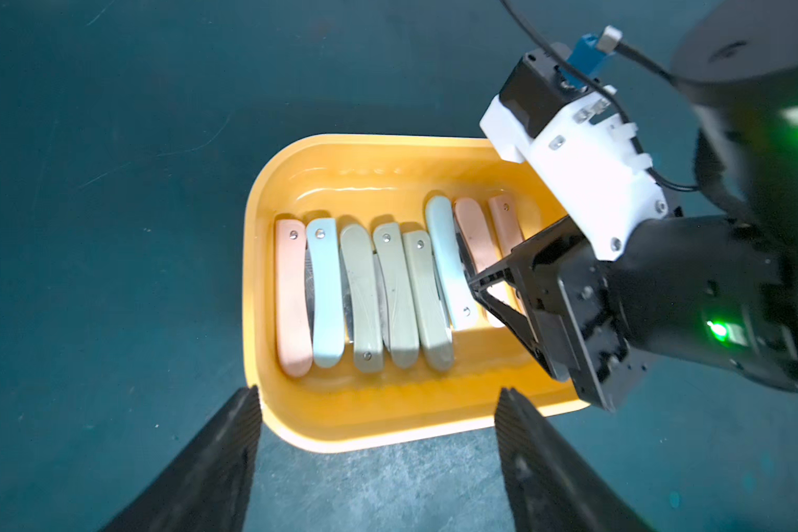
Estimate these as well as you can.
* **remaining stroke from the gripper tips to the storage box at (366, 178) (meters):** 0.179
* **fingertip-to-storage box at (366, 178) lateral offset (meters; count left as positive):** 0.011
